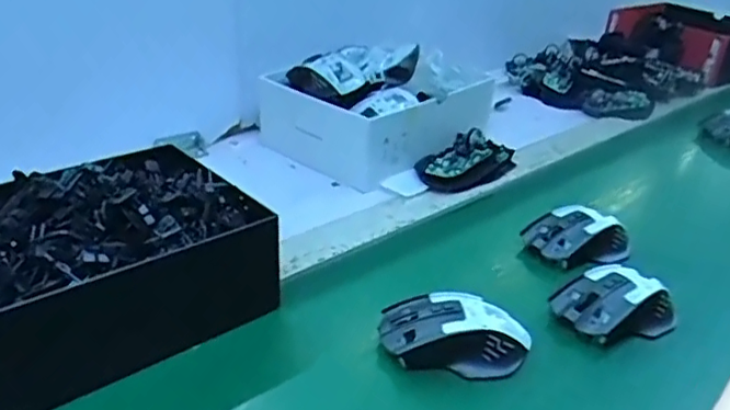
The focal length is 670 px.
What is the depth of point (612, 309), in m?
0.53
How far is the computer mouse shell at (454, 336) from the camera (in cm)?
50.8
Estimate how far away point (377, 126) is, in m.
0.80
